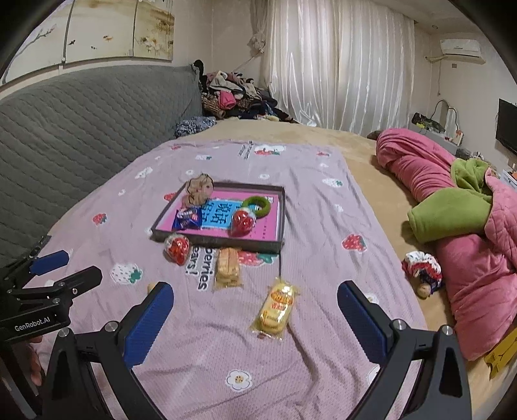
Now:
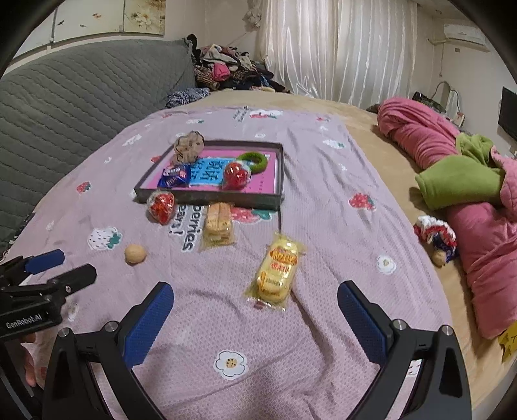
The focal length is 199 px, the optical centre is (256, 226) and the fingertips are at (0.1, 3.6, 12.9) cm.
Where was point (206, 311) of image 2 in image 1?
[220, 340]
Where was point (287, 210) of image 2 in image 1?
[287, 255]
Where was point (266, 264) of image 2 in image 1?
[268, 304]
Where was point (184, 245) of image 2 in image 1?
[199, 285]
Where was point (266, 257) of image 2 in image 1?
[268, 298]
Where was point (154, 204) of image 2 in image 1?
[172, 246]
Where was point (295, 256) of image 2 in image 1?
[291, 297]
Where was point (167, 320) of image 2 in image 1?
[188, 346]
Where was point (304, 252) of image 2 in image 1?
[299, 292]
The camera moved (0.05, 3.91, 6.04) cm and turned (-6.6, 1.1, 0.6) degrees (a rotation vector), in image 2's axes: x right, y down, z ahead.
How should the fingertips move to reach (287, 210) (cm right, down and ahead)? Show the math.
In image 1: (287, 255)
Lens distortion: small
Without the rotation = (287, 255) rotated by (6.6, -1.1, -0.6) degrees = (283, 232)
Shift in y = 232 - 210 = 22 px
Pixels from centre = 232 - 226 = 6 px
Depth = (focal length · move down - pixels from centre · move ahead) / shift = (199 · 3.91 - 6 · 6.04) / 22 = (778.09 - 36.24) / 22 = 741.85 / 22 = 33.7 cm
Right of the camera = (x - centre x) · depth / focal length = (287 - 256) · 33.7 / 199 = 5.2 cm
Down from the camera = (y - centre y) · depth / focal length = (210 - 226) · 33.7 / 199 = -2.7 cm
Offset = (right, down, depth) - fingertips = (5.2, -2.7, 33.7) - (0.1, 3.6, 12.9) = (5.1, -6.3, 20.8) cm
Between the fingers? no
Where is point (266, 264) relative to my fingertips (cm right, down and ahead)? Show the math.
In image 1: (268, 304)
Lens distortion: too large to triangulate
Depth ≈ 23.9 cm
Right of the camera = (x - centre x) · depth / focal length = (266 - 256) · 23.9 / 199 = 1.2 cm
Down from the camera = (y - centre y) · depth / focal length = (264 - 226) · 23.9 / 199 = 4.6 cm
Offset = (right, down, depth) - fingertips = (1.2, 4.6, 23.9) - (0.1, 3.6, 12.9) = (1.1, 1.0, 11.0) cm
Between the fingers? no
